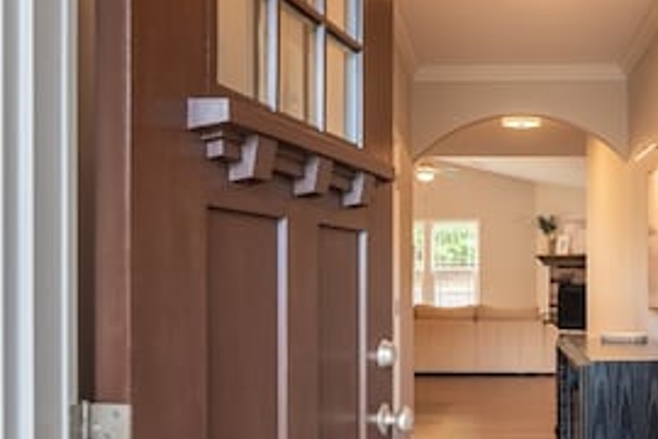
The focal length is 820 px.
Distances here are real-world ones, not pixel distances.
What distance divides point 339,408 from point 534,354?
9.38 m

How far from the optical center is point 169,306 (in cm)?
100

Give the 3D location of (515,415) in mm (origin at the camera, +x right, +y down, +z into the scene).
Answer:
(1673, 1767, 7139)

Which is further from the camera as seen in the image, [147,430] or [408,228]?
[408,228]

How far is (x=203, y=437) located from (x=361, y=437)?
621mm

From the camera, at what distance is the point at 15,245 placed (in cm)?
86

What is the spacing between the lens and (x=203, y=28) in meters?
1.11

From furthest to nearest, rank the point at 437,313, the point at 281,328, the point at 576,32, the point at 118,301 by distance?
the point at 437,313 → the point at 576,32 → the point at 281,328 → the point at 118,301

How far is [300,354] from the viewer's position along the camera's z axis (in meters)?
1.35

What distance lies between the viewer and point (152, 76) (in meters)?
1.00

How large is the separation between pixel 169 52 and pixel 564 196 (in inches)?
522

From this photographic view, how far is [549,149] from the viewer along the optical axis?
8.18 meters

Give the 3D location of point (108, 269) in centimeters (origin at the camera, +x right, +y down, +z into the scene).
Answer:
(-23, 6, 95)

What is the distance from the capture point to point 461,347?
34.9 feet

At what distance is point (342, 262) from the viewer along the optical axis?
157 cm

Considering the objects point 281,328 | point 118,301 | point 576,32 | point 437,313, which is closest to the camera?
point 118,301

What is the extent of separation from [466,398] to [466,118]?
12.5ft

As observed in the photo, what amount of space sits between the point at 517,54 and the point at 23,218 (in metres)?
4.74

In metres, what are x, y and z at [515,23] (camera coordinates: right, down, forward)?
(1.06, -1.10, 4.60)

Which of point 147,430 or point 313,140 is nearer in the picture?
point 147,430

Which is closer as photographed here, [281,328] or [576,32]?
[281,328]

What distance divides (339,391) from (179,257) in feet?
1.97

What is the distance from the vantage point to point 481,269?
546 inches
